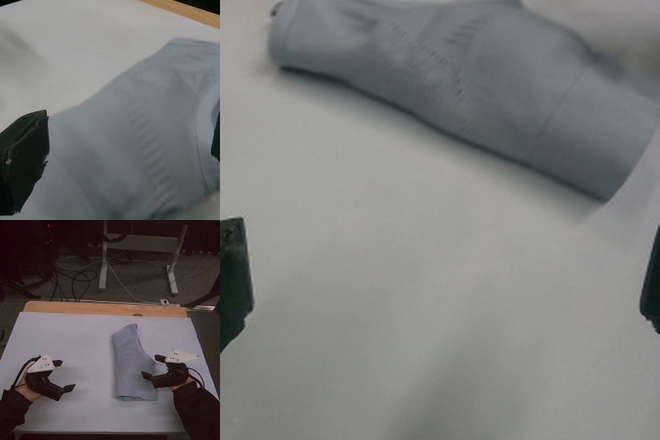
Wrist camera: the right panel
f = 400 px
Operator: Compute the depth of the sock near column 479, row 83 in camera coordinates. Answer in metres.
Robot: approx. 0.257 m
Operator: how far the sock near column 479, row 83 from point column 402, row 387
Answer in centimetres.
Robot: approx. 18.6 cm
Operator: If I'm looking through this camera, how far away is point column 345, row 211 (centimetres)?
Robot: approx. 23.1 cm
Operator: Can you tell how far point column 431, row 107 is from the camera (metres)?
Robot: approx. 0.269 m
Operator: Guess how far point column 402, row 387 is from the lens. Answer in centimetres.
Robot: approx. 17.3 cm
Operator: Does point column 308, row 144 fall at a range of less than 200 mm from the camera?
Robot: no
